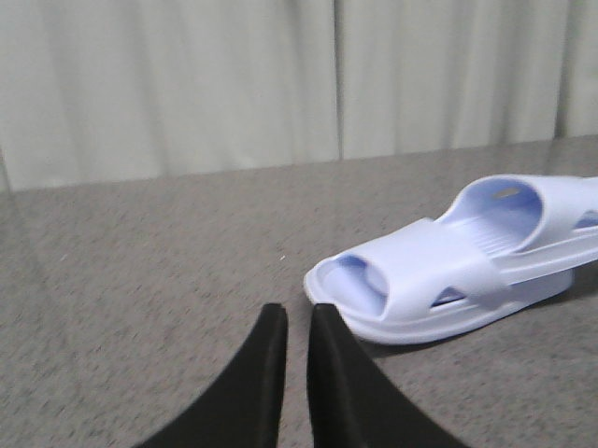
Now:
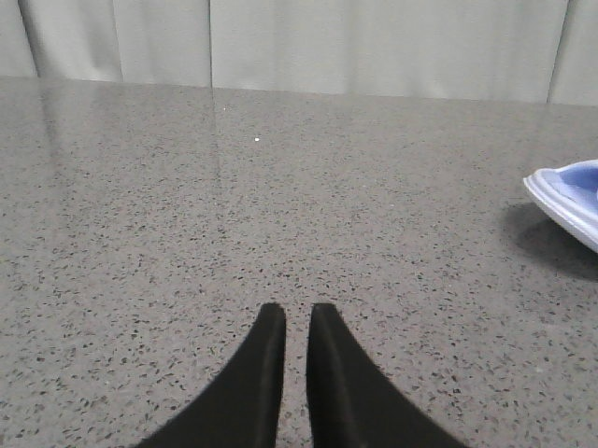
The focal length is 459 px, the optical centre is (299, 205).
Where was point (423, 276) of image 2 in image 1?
hidden
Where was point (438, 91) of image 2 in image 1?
[248, 162]
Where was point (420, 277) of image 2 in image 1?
hidden
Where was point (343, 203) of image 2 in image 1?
[156, 324]
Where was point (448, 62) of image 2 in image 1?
[251, 136]
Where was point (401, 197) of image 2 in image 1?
[213, 302]
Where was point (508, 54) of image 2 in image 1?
[300, 124]
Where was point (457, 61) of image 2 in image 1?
[258, 135]
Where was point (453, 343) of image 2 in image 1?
out of view
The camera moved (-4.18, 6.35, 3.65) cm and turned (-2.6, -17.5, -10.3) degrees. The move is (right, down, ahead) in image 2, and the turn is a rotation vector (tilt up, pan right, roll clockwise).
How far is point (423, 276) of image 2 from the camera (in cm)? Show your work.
In image 1: hidden, so can't triangulate
Estimated depth ≈ 25.6 cm
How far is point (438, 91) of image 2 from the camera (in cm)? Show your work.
In image 1: (248, 162)
Lens distortion: small
Corrected for the turn = (248, 162) rotated by (2.6, 17.5, 10.3) degrees = (400, 144)
Disparity in y = 144 − 91 = 53 px
Pixels from centre = 144 − 205 = -61 px
Depth = (focal length × move down − pixels from centre × move ahead) / disparity = (459 × 6.35 − (-61) × 3.65) / 53 = (2914.65 − (-222.65)) / 53 = 3137.3 / 53 = 59.2 cm
